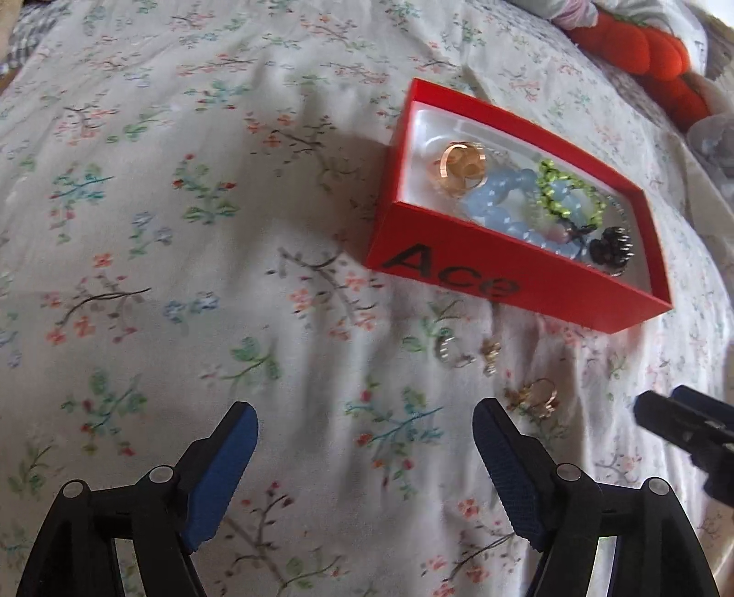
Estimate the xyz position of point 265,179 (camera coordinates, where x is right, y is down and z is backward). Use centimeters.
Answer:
(-5.5, -7.0, -16.6)

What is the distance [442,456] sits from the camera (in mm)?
146

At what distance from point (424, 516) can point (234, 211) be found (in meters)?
0.173

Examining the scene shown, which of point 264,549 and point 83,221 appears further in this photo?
point 83,221

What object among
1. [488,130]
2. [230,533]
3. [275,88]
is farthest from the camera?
[275,88]

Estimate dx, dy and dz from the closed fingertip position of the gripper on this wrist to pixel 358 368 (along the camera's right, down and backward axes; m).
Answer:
(-0.004, -0.008, -0.020)

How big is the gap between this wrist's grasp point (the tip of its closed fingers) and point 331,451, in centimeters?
3.1

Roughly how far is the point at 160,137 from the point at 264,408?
0.556 ft

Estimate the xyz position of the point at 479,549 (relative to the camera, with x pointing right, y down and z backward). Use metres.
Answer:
(0.055, 0.119, -0.129)

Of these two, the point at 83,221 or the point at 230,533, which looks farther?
the point at 83,221

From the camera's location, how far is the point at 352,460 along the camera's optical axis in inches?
5.35

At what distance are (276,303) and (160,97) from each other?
0.180 metres

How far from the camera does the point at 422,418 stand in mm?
150

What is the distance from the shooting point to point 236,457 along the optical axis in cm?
8.8

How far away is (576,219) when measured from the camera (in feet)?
0.521

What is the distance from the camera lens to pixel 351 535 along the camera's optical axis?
0.398ft

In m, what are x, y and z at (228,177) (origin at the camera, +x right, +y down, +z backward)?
(-0.075, -0.071, -0.161)

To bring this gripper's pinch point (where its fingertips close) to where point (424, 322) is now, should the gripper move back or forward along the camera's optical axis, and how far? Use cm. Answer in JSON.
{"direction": "forward", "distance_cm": 3.7}

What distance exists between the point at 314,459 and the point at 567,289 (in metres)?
0.145

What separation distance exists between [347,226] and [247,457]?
120mm

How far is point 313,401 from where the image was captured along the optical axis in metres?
0.140

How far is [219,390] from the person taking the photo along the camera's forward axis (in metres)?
0.129

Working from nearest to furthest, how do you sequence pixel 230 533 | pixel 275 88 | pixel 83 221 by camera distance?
pixel 230 533
pixel 83 221
pixel 275 88

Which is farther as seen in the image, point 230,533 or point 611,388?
point 611,388

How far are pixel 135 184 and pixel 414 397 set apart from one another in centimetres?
18.7

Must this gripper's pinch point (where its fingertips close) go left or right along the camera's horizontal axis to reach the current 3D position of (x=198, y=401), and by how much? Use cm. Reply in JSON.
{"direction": "left", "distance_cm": 7.1}

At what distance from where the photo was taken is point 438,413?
15.3 cm
